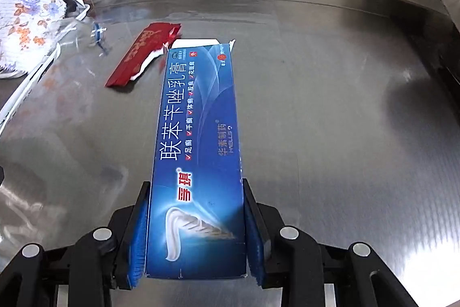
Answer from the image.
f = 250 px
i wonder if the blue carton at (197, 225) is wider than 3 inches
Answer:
Nope.
